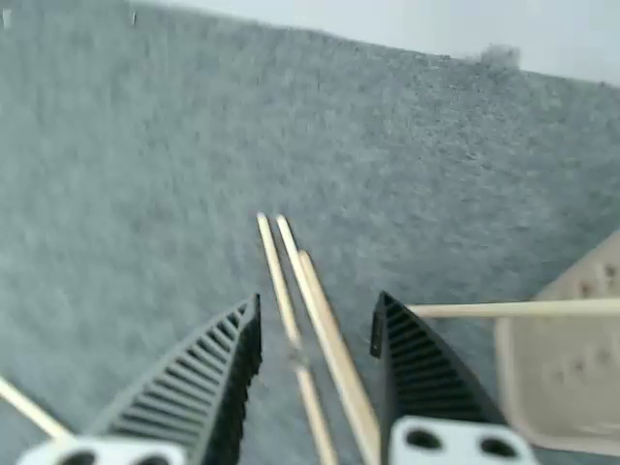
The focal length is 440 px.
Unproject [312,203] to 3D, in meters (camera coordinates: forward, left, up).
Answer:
(0.270, -0.002, 0.018)

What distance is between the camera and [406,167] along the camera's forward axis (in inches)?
11.24

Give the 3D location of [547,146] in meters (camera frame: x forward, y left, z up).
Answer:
(0.298, -0.162, 0.058)

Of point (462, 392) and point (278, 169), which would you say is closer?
point (462, 392)

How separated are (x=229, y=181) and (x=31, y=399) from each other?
0.155 metres

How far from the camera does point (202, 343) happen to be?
102mm

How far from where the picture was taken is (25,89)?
0.298 m

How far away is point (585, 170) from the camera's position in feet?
0.954

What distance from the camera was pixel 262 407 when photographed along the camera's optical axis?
0.714ft

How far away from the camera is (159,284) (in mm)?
244

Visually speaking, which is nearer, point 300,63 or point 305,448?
point 305,448

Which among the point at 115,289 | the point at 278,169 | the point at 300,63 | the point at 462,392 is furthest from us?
the point at 300,63

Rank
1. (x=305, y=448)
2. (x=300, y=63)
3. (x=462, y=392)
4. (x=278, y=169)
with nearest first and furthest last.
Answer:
(x=462, y=392) < (x=305, y=448) < (x=278, y=169) < (x=300, y=63)

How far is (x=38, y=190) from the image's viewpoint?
0.874ft

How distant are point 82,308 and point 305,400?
129 mm

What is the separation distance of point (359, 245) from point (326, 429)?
10.2 centimetres

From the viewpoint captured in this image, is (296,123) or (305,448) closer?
(305,448)

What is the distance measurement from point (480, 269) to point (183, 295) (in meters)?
0.170

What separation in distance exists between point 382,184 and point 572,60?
19.6 centimetres

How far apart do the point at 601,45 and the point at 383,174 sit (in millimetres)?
207

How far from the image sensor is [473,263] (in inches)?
10.16

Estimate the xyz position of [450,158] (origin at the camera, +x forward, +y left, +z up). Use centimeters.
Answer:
(29.0, -9.4, 4.9)

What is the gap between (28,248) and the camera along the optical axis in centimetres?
25.0
